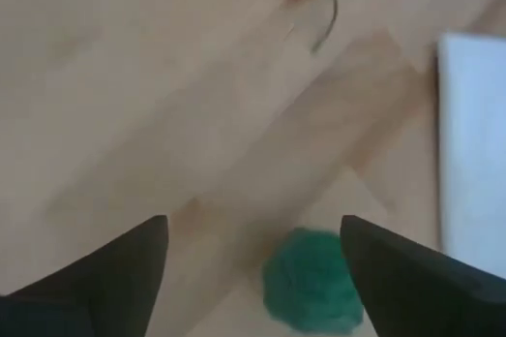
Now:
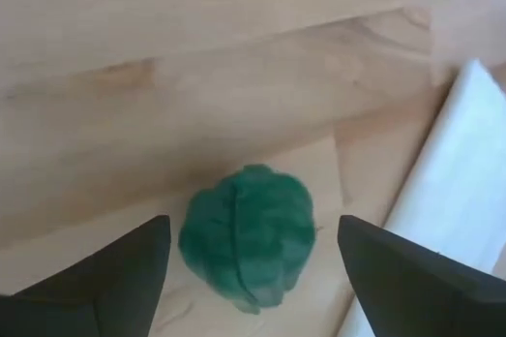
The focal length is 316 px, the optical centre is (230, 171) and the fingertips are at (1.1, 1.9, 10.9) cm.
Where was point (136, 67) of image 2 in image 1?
[186, 210]
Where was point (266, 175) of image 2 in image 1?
[304, 238]
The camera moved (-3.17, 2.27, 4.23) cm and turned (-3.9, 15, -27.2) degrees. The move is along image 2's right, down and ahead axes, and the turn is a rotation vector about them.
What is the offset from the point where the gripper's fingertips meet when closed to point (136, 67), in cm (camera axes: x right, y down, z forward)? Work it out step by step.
Match in image 1: (186, 210)
Lens distortion: small
Corrected for the turn = (186, 210) rotated by (3.9, -15, 27.2) degrees = (91, 145)
Shift in y = 145 - 67 = 78 px
Pixels from centre = 145 - 171 = -26 px
Depth = (focal length × move down - pixels from centre × move ahead) / shift = (316 × 2.27 - (-26) × 4.23) / 78 = (717.32 - (-109.98)) / 78 = 827.3 / 78 = 10.6 cm
Right of the camera = (x - centre x) × depth / focal length = (136 - 230) × 10.6 / 316 = -3.2 cm
Down from the camera = (y - centre y) × depth / focal length = (67 - 171) × 10.6 / 316 = -3.5 cm
From the fingertips = (right, down, depth) - fingertips = (-3.2, -3.5, 10.6) - (1.1, 1.9, 10.9) = (-4.3, -5.4, -0.3) cm
Between the fingers? no
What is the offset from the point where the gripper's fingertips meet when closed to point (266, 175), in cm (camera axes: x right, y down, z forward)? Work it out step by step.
Match in image 1: (304, 238)
Lens distortion: small
Corrected for the turn = (304, 238) rotated by (3.9, -15, 27.2) degrees = (190, 222)
Shift in x = 190 - 266 = -76 px
Pixels from centre = 190 - 230 = -40 px
Depth = (focal length × move right - pixels from centre × move ahead) / shift = (316 × (-3.17) - (-40) × 4.23) / (-76) = (-1001.72 - (-169.2)) / (-76) = -832.52 / (-76) = 11.0 cm
Right of the camera = (x - centre x) × depth / focal length = (266 - 230) × 11.0 / 316 = 1.3 cm
Down from the camera = (y - centre y) × depth / focal length = (175 - 171) × 11.0 / 316 = 0.1 cm
From the fingertips = (right, down, depth) - fingertips = (1.3, 0.1, 11.0) - (1.1, 1.9, 10.9) = (0.2, -1.8, 0.1) cm
Between the fingers? maybe
